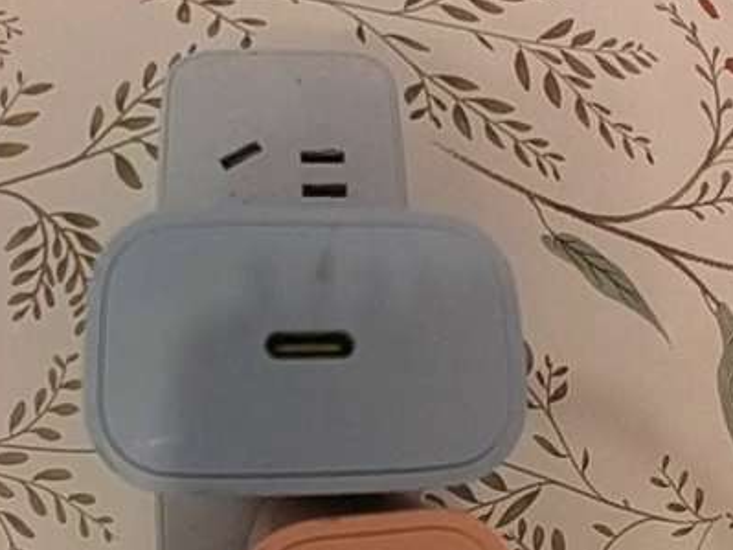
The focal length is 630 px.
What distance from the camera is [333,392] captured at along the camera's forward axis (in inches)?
2.23

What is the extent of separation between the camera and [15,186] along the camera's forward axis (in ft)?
0.407

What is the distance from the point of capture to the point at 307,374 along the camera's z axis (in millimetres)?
57

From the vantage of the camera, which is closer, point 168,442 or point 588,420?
point 168,442

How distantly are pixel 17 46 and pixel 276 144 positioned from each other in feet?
0.269

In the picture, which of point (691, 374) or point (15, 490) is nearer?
point (15, 490)

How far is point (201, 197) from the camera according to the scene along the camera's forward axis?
104 mm

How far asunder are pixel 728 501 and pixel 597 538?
0.137 ft

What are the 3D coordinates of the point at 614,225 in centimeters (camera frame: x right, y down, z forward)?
(6.2, -1.3, 14.8)

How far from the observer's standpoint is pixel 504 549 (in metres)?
0.056

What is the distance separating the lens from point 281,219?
2.36 inches

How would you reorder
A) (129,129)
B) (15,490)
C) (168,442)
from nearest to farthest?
(168,442) → (15,490) → (129,129)

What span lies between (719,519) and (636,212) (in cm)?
8.1

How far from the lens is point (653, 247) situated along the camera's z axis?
149mm

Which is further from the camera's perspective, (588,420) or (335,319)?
(588,420)

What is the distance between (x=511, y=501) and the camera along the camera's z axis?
127mm

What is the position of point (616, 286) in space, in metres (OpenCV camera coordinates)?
(0.061, 0.002, 0.144)

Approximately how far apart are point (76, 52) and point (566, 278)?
5.07 inches

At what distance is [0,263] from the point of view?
0.119 m

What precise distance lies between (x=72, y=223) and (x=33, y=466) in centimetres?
5.2

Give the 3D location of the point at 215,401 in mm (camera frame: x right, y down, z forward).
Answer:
(-14, 12, 55)

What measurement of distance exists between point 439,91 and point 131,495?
0.115m

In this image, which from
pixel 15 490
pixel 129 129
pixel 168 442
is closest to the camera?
pixel 168 442
